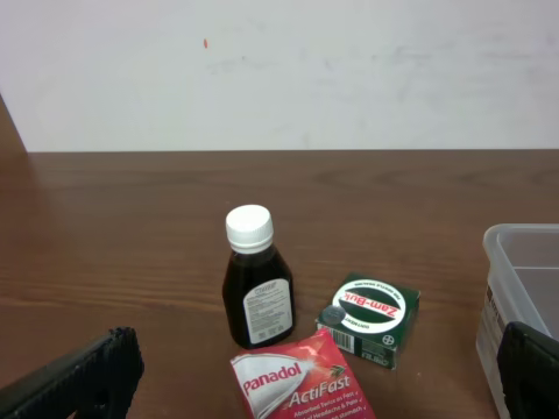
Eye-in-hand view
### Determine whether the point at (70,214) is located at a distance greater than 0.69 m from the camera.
no

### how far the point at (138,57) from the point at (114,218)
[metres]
0.257 m

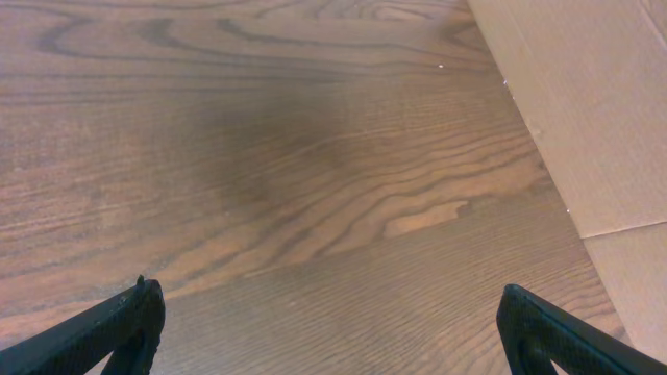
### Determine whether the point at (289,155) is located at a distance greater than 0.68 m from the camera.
no

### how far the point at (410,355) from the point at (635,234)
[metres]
0.314 m

